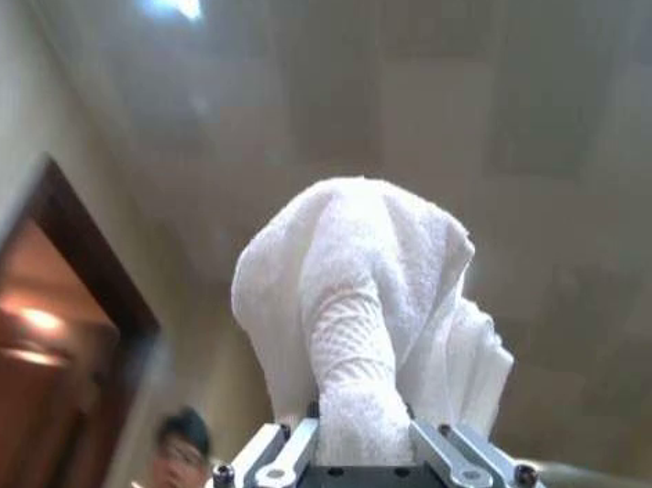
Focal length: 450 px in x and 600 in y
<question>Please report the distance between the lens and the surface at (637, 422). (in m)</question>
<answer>around 1.81 m</answer>
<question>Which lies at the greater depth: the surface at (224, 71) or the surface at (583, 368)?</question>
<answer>the surface at (583, 368)</answer>
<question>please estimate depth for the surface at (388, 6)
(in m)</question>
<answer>around 1.04 m</answer>
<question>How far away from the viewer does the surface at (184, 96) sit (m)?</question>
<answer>around 1.33 m</answer>
